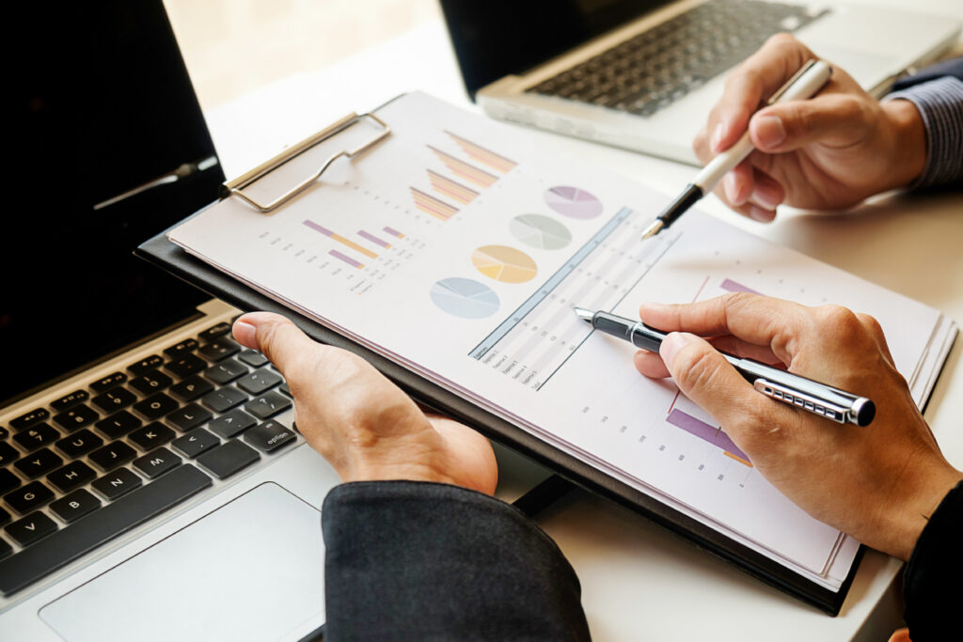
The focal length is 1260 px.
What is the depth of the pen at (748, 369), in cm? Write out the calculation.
Edges: (574, 312), (876, 414)
Real span across the line of sight ≈ 12.5 cm
Span in pixels = √((876 - 574)² + (414 - 312)²) = 319 px
Distance from the camera = focal length × real span / span in pixels = 1260 × 12.5 / 319 = 49.4 cm
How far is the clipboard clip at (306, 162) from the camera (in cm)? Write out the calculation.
Edges: (242, 201), (383, 122)
Real span across the line of sight ≈ 7.8 cm
Span in pixels = √((383 - 242)² + (201 - 122)²) = 162 px
Distance from the camera = focal length × real span / span in pixels = 1260 × 7.8 / 162 = 60.7 cm
